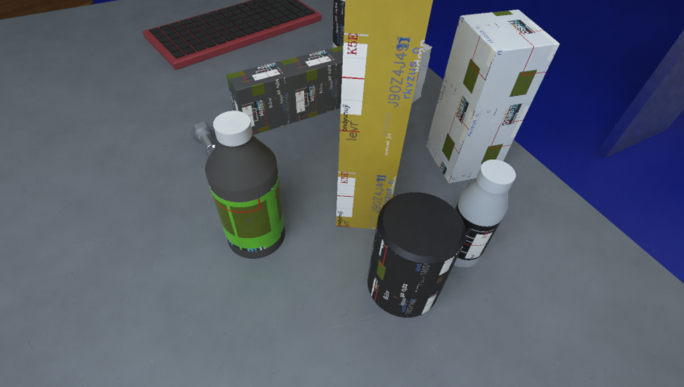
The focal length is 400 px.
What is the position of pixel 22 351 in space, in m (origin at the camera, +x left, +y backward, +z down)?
(0.288, -0.360, 0.142)

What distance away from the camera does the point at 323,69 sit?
0.539 m

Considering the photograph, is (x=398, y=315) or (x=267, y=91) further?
(x=267, y=91)

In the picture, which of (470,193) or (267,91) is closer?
(470,193)

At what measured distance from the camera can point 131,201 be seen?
475mm

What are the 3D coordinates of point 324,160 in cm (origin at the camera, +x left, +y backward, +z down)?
(2.3, -53.2, -4.4)

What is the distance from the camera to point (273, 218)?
39.9 centimetres

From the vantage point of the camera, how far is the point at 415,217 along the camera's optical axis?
0.336 meters

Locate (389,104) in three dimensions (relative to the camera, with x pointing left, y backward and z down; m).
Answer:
(-0.039, -0.328, -0.073)

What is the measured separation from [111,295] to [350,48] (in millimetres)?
331

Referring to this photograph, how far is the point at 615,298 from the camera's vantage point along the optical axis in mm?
415

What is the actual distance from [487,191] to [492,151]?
0.153 meters

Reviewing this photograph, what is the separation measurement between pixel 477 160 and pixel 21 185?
558mm

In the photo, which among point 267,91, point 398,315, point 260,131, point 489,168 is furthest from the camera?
point 260,131

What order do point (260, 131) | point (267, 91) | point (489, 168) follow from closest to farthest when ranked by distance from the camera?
point (489, 168) < point (267, 91) < point (260, 131)

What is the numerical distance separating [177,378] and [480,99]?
1.290ft

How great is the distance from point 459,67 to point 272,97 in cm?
24.1

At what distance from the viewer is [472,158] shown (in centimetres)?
48.6

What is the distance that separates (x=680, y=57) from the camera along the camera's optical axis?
4.551 ft

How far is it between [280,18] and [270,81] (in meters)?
0.300

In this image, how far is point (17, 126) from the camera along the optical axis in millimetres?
553

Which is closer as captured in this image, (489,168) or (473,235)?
(489,168)

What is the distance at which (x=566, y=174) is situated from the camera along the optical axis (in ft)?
5.532
